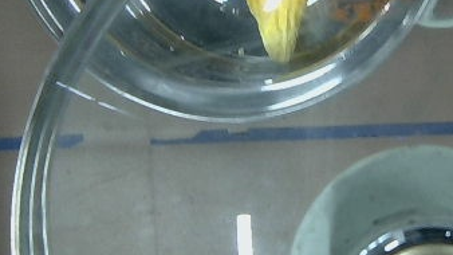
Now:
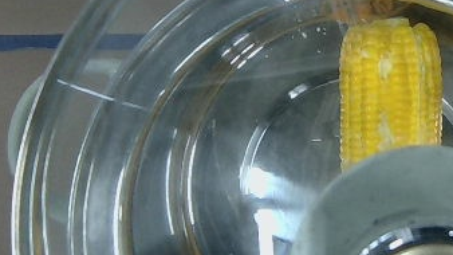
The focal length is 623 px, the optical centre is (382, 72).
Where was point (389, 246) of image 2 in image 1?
moved
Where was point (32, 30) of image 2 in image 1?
out of view
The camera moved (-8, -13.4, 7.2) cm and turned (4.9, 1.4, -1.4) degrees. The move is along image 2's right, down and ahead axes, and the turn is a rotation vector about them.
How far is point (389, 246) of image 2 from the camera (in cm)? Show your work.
Same point in image 1: it moved, so can't triangulate
Depth by eye ≈ 14.1 cm
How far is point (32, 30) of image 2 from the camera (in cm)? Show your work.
Same point in image 1: out of view, so can't triangulate
Depth by eye ≈ 38.0 cm
